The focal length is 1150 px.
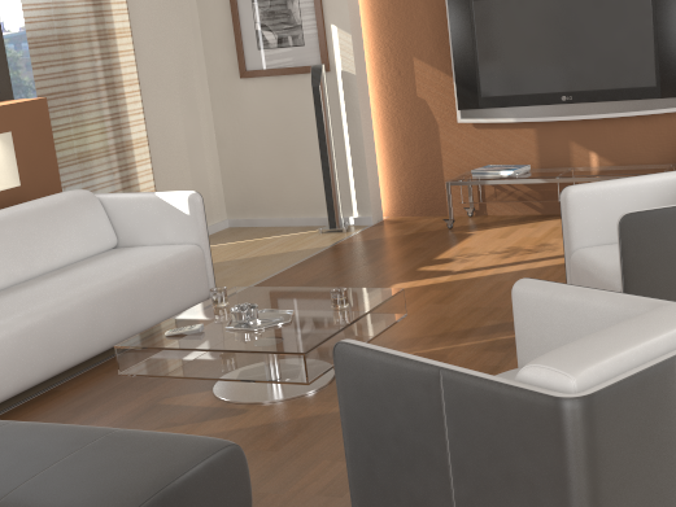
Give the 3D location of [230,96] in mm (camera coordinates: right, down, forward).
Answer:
(-784, -1153, 8512)

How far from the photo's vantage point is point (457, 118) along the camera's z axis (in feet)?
25.9

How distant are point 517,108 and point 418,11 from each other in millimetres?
988

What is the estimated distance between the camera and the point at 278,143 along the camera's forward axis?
8.42 m

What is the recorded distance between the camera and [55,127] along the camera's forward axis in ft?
23.5

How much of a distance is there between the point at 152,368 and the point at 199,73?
4065mm

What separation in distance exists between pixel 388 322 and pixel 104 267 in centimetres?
172

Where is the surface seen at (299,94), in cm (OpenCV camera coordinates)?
(-27, -114, 824)

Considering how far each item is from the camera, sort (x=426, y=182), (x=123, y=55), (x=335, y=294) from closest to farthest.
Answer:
(x=335, y=294) < (x=123, y=55) < (x=426, y=182)

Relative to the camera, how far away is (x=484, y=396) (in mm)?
2767

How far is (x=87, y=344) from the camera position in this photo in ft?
18.0

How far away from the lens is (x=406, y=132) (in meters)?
8.19

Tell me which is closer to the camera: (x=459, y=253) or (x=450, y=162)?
(x=459, y=253)

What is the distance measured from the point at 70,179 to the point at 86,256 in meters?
1.10

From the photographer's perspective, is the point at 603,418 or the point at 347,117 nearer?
the point at 603,418

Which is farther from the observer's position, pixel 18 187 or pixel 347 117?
pixel 347 117

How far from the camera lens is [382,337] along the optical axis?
548 cm

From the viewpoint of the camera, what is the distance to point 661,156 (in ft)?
24.2

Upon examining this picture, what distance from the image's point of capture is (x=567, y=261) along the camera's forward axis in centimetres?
518

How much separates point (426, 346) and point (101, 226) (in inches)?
85.4

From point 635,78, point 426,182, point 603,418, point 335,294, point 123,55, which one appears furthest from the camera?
point 426,182

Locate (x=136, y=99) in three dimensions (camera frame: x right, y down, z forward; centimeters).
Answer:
(-134, -104, 783)

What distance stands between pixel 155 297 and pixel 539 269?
210cm
